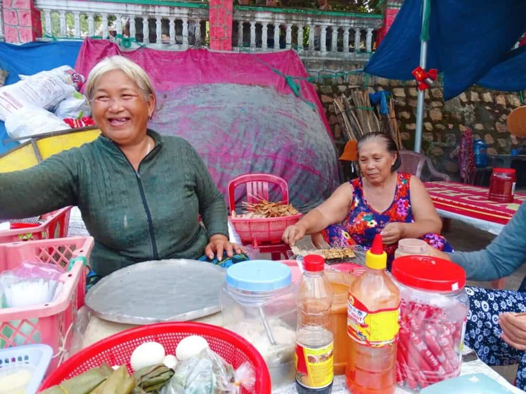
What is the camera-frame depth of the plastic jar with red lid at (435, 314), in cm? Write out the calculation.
Edges: (412, 254), (419, 390)
Actual size parallel to the image plane ≈ 30.8 cm
Size in the image = sqrt((419 - 412)^2 + (390 - 254)^2) = 136 px
Focal length ≈ 360 px
Distance = focal length * actual size / size in the image = 360 * 30.8 / 136 = 81.5 cm
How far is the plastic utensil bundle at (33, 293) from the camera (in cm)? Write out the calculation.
Edges: (0, 292), (59, 285)
Actual size parallel to the image plane ≈ 14.3 cm
Size in the image = sqrt((59 - 0)^2 + (292 - 285)^2) = 59 px
Distance = focal length * actual size / size in the image = 360 * 14.3 / 59 = 87.3 cm
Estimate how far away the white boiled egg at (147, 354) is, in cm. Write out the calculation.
Edges: (129, 361), (165, 350)
Actual size parallel to the image plane ≈ 7.9 cm
Size in the image = sqrt((165 - 129)^2 + (361 - 350)^2) = 38 px
Distance = focal length * actual size / size in the image = 360 * 7.9 / 38 = 74.8 cm
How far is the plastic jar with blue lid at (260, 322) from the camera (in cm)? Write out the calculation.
Edges: (272, 260), (272, 387)
Actual size parallel to the image plane ≈ 31.0 cm
Size in the image = 387 - 260 = 127 px
Distance = focal length * actual size / size in the image = 360 * 31.0 / 127 = 87.9 cm
